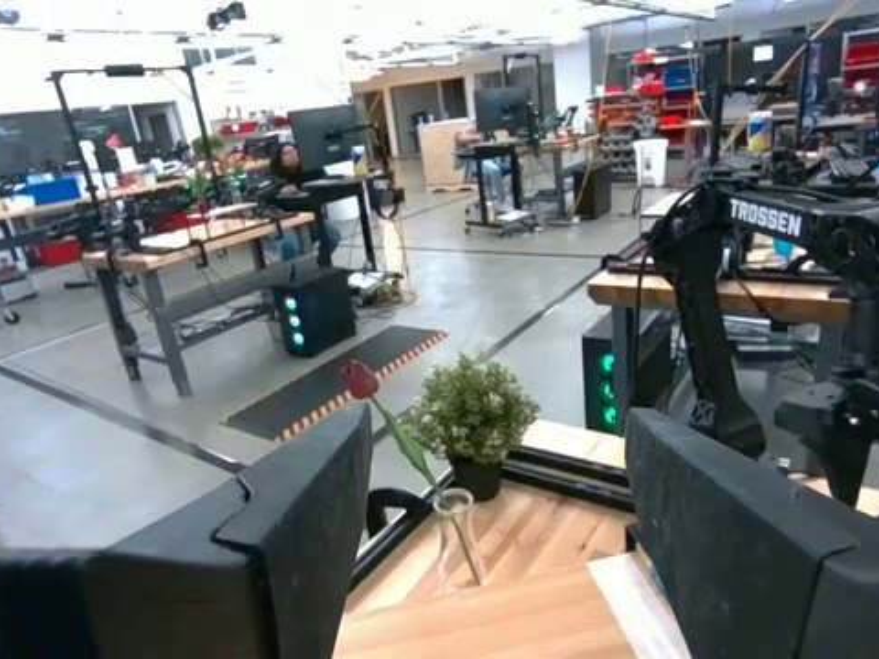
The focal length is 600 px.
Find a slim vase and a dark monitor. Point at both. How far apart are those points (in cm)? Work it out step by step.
Slim vase: pixel (460, 566), depth: about 76.3 cm
Dark monitor: pixel (326, 134), depth: about 447.7 cm
Gap in the image plane: about 205.5 cm
Depth gap = 447.7 - 76.3 = 371.4 cm
Total distance = sqrt(gap in the image plane^2 + depth gap^2) = sqrt(205.5^2 + 371.4^2) = 424.5 cm
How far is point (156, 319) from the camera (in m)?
3.394
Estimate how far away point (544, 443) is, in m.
1.005
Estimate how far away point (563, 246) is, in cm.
548.8
